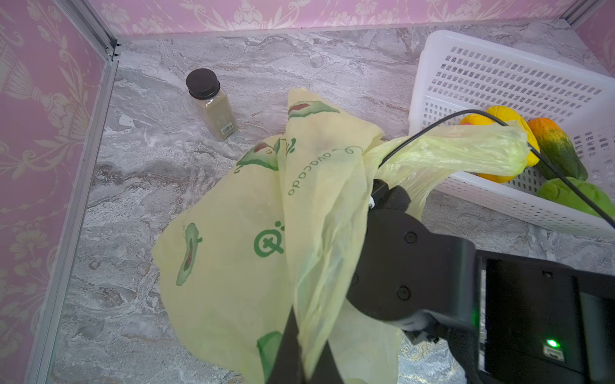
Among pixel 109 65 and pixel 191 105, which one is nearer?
pixel 191 105

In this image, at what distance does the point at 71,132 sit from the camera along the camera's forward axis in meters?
0.402

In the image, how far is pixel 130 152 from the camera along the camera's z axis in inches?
14.71

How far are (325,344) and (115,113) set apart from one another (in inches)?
20.42

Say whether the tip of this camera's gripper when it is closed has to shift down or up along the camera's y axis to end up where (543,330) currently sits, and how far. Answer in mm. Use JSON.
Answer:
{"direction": "down", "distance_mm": 25}

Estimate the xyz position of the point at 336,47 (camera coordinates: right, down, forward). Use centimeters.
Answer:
(7.0, -30.0, 49.1)

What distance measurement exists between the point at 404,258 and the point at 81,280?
0.419m

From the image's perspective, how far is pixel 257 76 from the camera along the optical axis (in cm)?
45.0

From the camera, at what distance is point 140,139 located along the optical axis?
1.258 ft

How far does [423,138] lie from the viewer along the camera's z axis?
0.164 m

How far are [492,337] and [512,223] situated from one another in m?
0.326

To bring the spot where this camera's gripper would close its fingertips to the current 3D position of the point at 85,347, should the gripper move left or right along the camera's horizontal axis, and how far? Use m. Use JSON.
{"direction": "left", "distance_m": 0.279}

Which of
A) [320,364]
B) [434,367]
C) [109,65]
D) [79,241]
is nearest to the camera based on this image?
[320,364]

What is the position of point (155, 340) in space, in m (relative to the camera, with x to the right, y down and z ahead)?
(-0.195, 0.185, 0.280)

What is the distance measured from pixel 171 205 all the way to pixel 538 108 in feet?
2.249

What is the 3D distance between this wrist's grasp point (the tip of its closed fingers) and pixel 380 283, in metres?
0.045

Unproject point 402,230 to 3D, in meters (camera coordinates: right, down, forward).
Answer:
(0.054, 0.022, 0.121)

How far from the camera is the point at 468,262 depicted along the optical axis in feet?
0.330

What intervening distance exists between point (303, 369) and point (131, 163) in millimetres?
434

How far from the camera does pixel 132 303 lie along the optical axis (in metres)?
0.294

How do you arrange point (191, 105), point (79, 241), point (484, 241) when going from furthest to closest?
point (191, 105)
point (484, 241)
point (79, 241)

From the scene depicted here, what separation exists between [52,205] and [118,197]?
121 mm

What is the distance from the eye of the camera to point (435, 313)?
0.099m

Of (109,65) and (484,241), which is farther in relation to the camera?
(109,65)

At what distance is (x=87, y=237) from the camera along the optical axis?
32.0 cm

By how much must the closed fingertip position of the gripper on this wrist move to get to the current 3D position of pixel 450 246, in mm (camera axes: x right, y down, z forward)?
(72, -24, 11)

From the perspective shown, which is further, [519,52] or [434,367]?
[519,52]
